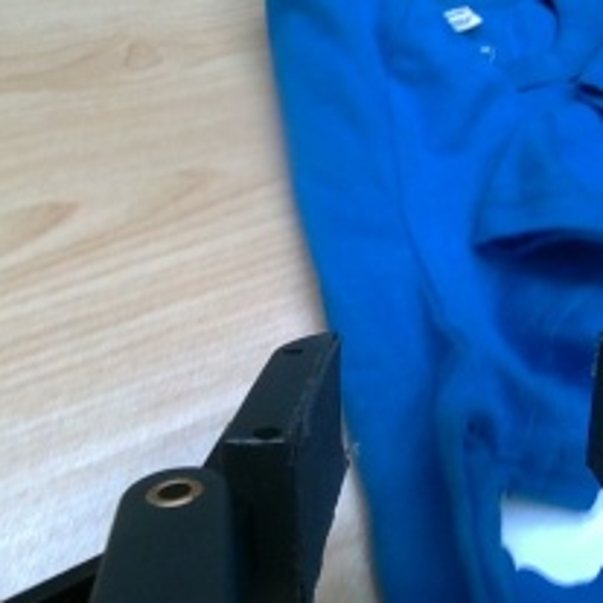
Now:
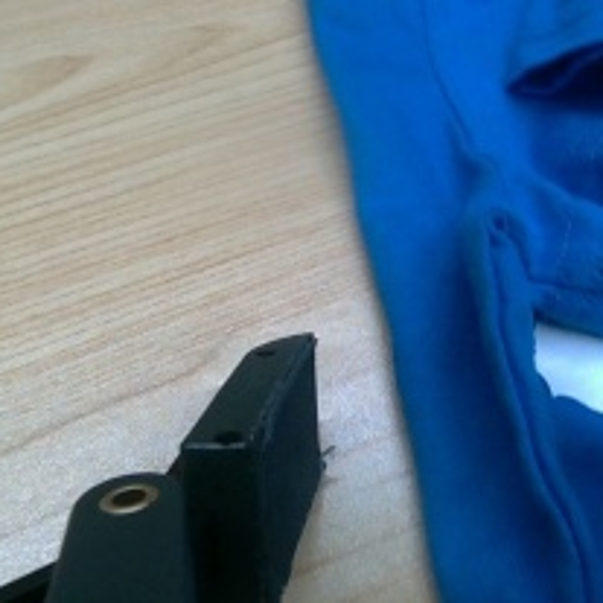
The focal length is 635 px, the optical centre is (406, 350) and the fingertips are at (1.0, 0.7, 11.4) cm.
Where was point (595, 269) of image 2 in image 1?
[556, 454]
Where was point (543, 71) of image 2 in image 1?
[507, 241]
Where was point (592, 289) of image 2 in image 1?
[553, 472]
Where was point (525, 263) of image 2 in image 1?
[493, 451]
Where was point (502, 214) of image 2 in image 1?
[474, 417]
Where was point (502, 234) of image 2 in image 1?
[474, 437]
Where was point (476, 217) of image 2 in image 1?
[450, 410]
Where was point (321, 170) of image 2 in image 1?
[300, 329]
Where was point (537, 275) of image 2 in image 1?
[504, 457]
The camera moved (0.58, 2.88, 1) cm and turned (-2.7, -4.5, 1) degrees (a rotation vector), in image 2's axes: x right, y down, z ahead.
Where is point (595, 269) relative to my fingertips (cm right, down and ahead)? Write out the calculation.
Same point in image 1: (556, 454)
Lens distortion: small
Corrected for the turn = (556, 454) rotated by (2.7, 4.5, -1) degrees = (610, 422)
Parallax in y = 422 − 269 = 153 px
Pixels from centre = 422 − 350 = 72 px
Depth = (focal length × move down − pixels from centre × move ahead) ÷ parallax = (635 × 2.88 − 72 × 1) ÷ 153 = (1828.8 − 72) ÷ 153 = 1756.8 ÷ 153 = 11.5 cm
Right of the camera = (x − centre x) × depth ÷ focal length = (595 − 406) × 11.5 ÷ 635 = 3.4 cm
Down from the camera = (y − centre y) × depth ÷ focal length = (269 − 350) × 11.5 ÷ 635 = -1.5 cm
Offset = (right, down, depth) − fingertips = (3.4, -1.5, 11.5) − (1.0, 0.7, 11.4) = (2.4, -2.2, 0.1) cm
Between the fingers? no
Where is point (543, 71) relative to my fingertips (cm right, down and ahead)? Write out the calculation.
Same point in image 1: (507, 241)
Lens distortion: small
Corrected for the turn = (507, 241) rotated by (2.7, 4.5, -1) degrees = (558, 206)
Parallax in y = 206 − 71 = 135 px
Pixels from centre = 206 − 350 = -144 px
Depth = (focal length × move down − pixels from centre × move ahead) ÷ parallax = (635 × 2.88 − (-144) × 1) ÷ 135 = (1828.8 − (-144)) ÷ 135 = 1972.8 ÷ 135 = 14.6 cm
Right of the camera = (x − centre x) × depth ÷ focal length = (543 − 406) × 14.6 ÷ 635 = 3.1 cm
Down from the camera = (y − centre y) × depth ÷ focal length = (71 − 350) × 14.6 ÷ 635 = -6.4 cm
Offset = (right, down, depth) − fingertips = (3.1, -6.4, 14.6) − (1.0, 0.7, 11.4) = (2.1, -7.1, 3.2) cm
Between the fingers? no
